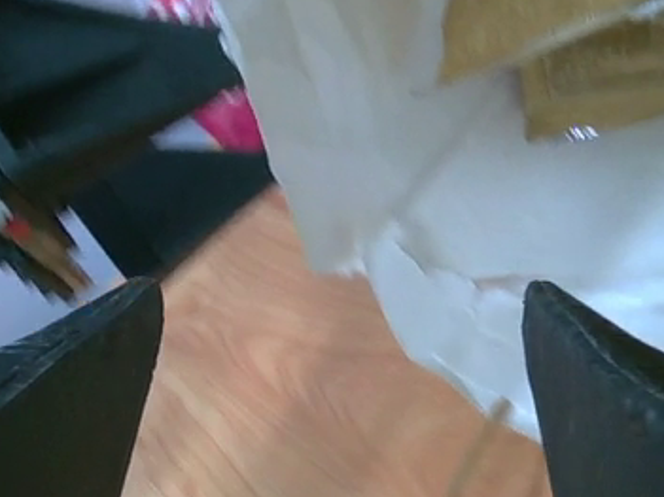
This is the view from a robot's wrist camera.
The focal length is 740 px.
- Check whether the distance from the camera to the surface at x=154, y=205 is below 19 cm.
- no
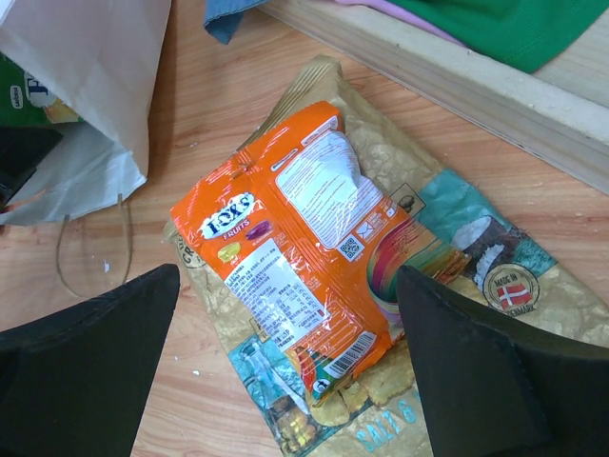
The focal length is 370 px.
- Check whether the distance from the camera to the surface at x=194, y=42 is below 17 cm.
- no
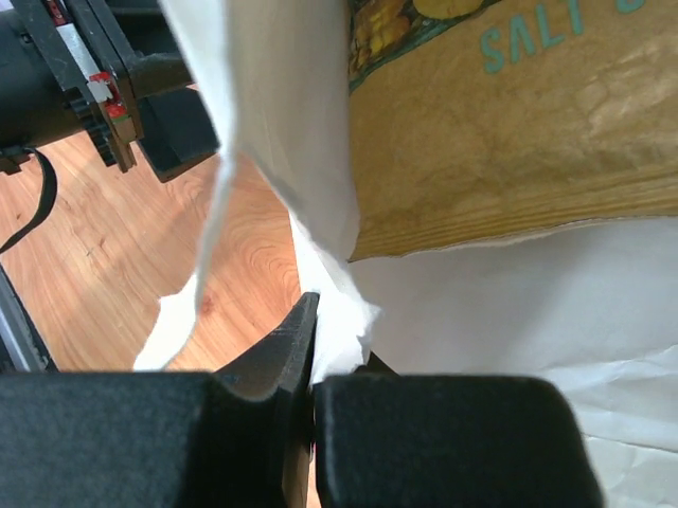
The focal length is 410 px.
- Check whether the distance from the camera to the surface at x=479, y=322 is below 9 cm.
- no
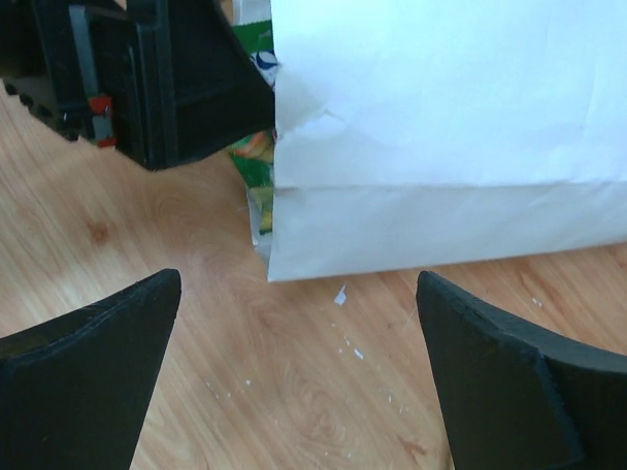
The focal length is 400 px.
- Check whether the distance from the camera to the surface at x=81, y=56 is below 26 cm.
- yes
